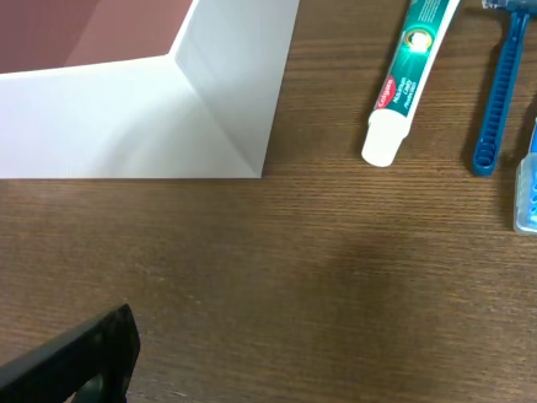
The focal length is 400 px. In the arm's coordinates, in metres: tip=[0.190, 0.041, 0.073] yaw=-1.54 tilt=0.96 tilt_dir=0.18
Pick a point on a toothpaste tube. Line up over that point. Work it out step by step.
Toothpaste tube: at (412, 65)
Going straight down, the gripper lands at: (370, 362)
Offset right in the picture ~ 0.031 m
Offset up in the picture ~ 0.144 m
Picture right, in the arm's axes = (cos(yaw), sin(yaw)) = (cos(-1.54), sin(-1.54)) = (0.031, -1.000)
Picture up, in the arm's axes = (-sin(yaw), cos(yaw)) = (1.000, 0.031)
Move = offset right * picture right + offset up * picture up = 0.031 * (0.031, -1.000) + 0.144 * (1.000, 0.031) = (0.145, -0.027) m
New position = tip + move = (0.190, 0.041) + (0.145, -0.027) = (0.335, 0.014) m
Distance to move = sqrt(0.145**2 + (-0.027)**2) = 0.147 m
Lined up before moving (within 0.02 m)? 0.147 >= 0.02, so no
